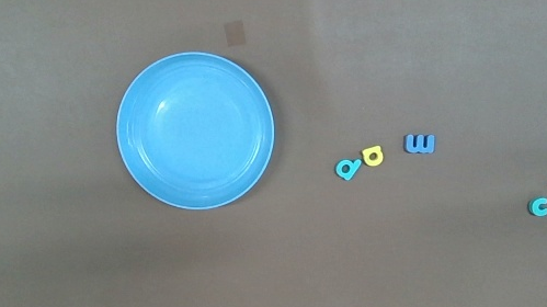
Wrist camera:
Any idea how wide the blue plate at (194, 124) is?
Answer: 0.196 m
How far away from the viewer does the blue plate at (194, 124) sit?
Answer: 0.553 m
